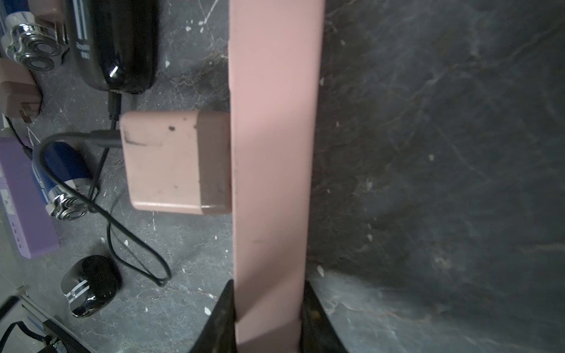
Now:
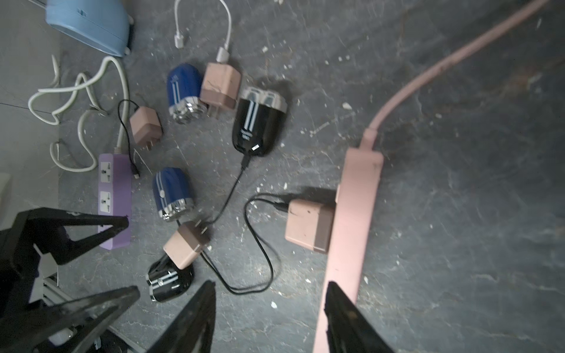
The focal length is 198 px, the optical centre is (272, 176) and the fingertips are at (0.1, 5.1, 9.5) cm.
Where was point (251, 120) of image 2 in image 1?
[81, 20]
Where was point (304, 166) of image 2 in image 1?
[202, 92]
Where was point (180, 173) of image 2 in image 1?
[64, 147]
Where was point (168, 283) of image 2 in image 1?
[81, 295]
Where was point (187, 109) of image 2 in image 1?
[23, 36]
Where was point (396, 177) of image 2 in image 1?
[353, 68]
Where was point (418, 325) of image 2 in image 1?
[413, 340]
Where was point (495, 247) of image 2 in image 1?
out of view
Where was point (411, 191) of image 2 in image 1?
[386, 89]
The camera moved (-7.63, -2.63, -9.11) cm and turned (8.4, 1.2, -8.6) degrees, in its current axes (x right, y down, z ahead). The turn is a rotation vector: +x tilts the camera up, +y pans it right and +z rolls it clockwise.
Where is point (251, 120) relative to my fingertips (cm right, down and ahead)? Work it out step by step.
Match in image 1: (81, 20)
Lens distortion: small
Without the rotation = (81, 20) rotated by (-8.4, -1.2, 8.6) degrees = (115, 36)
Shift in x = 115 - 251 = -136 px
Pixels from centre = 115 - 272 = -157 px
Depth = (focal length × move right - pixels from centre × move ahead) / shift = (198 × (-7.63) - (-157) × (-9.11)) / (-136) = (-1510.74 - 1430.27) / (-136) = -2941.01 / (-136) = 21.6 cm
Right of the camera ≈ -2.3 cm
Down from the camera ≈ -5.7 cm
Offset = (right, down, depth) - fingertips = (-2.3, -5.7, 21.6) - (0.1, 5.1, 9.5) = (-2.4, -10.8, 12.1) cm
Between the fingers? no
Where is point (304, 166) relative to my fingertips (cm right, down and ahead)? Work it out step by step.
Match in image 1: (202, 92)
Lens distortion: small
Without the rotation = (202, 92) rotated by (-8.4, -1.2, 8.6) degrees = (212, 115)
Shift in x = 212 - 304 = -92 px
Pixels from centre = 212 - 272 = -60 px
Depth = (focal length × move right - pixels from centre × move ahead) / shift = (198 × (-7.63) - (-60) × (-9.11)) / (-92) = (-1510.74 - 546.6) / (-92) = -2057.34 / (-92) = 22.4 cm
Right of the camera = (x - centre x) × depth / focal length = (304 - 272) × 22.4 / 198 = 3.6 cm
Down from the camera = (y - centre y) × depth / focal length = (166 - 176) × 22.4 / 198 = -1.1 cm
Offset = (right, down, depth) - fingertips = (3.6, -1.1, 22.4) - (0.1, 5.1, 9.5) = (3.5, -6.2, 12.9) cm
Between the fingers? no
